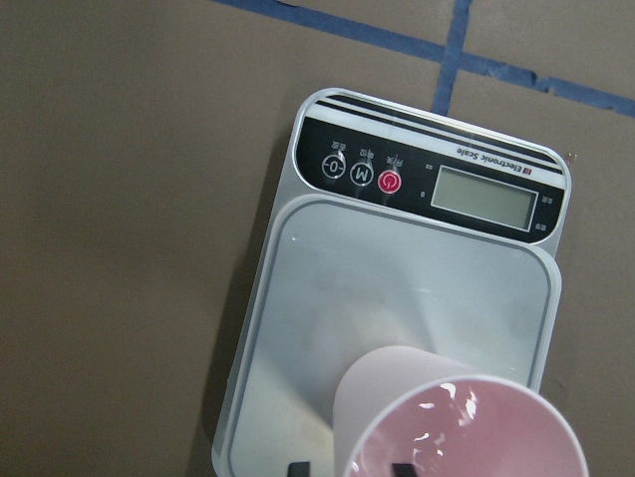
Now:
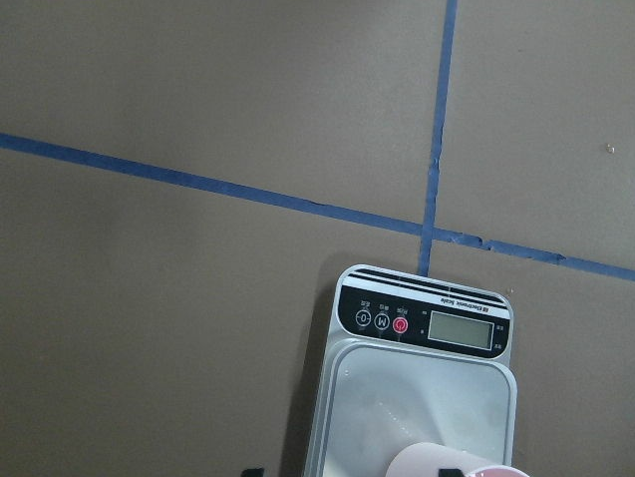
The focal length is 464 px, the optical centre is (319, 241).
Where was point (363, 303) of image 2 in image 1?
[335, 145]
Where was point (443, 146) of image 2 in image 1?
out of view
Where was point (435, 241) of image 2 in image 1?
[462, 73]
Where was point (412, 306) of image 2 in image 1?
[410, 156]
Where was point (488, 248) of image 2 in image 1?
[546, 90]
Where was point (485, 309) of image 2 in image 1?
[527, 171]
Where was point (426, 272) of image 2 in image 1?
[442, 117]
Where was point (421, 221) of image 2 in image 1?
[443, 40]
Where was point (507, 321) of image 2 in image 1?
[561, 192]
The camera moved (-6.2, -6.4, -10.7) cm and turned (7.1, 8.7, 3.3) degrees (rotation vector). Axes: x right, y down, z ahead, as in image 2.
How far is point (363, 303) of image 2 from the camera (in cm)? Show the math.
Same point in image 1: (335, 145)
Lens distortion: small
Without the rotation = (335, 145) rotated by (-7.1, -8.7, -3.3) degrees = (261, 205)
Parallax in x = 261 - 363 = -102 px
Pixels from centre = 261 - 319 = -58 px
Depth = (focal length * move right - pixels from centre * move ahead) / parallax = (464 * (-6.2) - (-58) * (-10.7)) / (-102) = (-2876.8 - 620.6) / (-102) = -3497.4 / (-102) = 34.3 cm
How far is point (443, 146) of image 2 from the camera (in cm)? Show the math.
Same point in image 1: out of view, so can't triangulate
Estimated depth: about 39.5 cm
